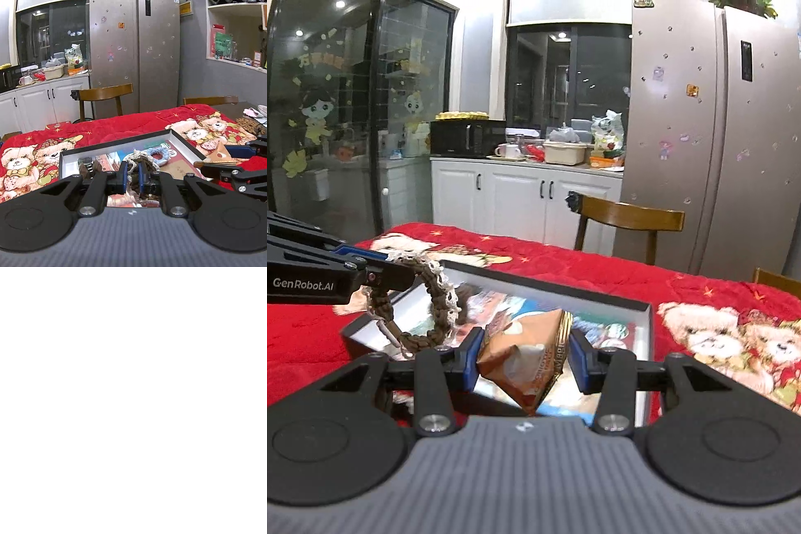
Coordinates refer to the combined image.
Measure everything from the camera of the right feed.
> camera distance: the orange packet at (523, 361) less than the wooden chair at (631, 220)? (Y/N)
Y
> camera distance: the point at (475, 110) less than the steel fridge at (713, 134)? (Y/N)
N
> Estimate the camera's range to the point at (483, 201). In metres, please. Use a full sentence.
The depth of the point at (483, 201) is 2.009 metres.
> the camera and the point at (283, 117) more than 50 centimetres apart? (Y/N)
Y
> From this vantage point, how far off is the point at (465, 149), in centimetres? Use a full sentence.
In camera coordinates, the point at (465, 149) has a depth of 191.7 centimetres.
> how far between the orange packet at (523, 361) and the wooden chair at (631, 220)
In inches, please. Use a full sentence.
The estimated distance from the wooden chair at (631, 220) to the orange packet at (523, 361) is 41.7 inches.
